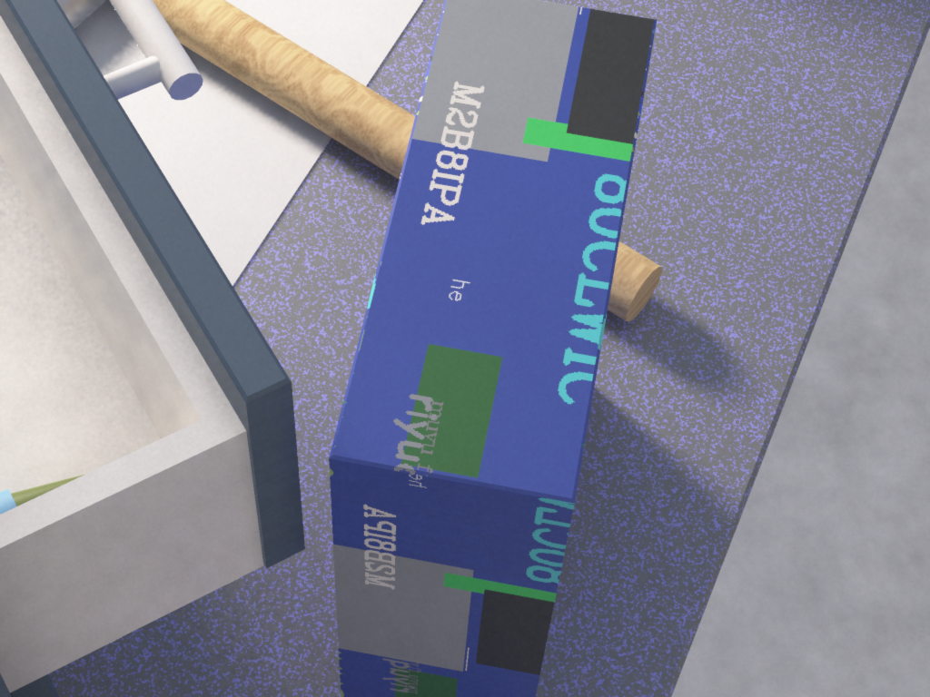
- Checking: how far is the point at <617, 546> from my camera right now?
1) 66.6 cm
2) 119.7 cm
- 1
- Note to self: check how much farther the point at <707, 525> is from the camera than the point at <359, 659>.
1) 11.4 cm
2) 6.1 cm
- 1
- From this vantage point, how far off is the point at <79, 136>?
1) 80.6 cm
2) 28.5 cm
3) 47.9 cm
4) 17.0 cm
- 3
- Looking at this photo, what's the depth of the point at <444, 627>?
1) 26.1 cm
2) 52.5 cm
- 2
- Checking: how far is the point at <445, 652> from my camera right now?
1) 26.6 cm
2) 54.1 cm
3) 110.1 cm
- 2
